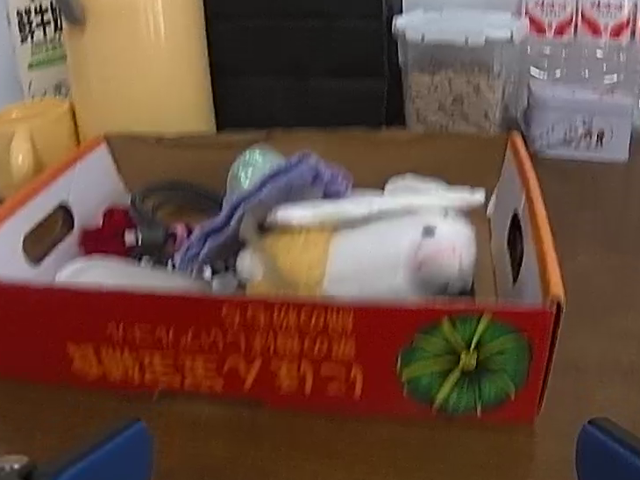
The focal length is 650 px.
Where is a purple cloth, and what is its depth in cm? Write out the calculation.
Location: (304, 179)
Opposite edges: (175, 258), (336, 165)
Size in the image = √((336 - 175)² + (258 - 165)²) = 186 px
True size ≈ 9.6 cm
Depth = focal length · true size / size in the image = 650 · 9.6 / 186 = 33.5 cm
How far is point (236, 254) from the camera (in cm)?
33.7
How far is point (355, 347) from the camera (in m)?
0.287
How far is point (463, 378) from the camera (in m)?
0.290
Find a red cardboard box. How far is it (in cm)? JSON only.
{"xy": [475, 357], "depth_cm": 28.3}
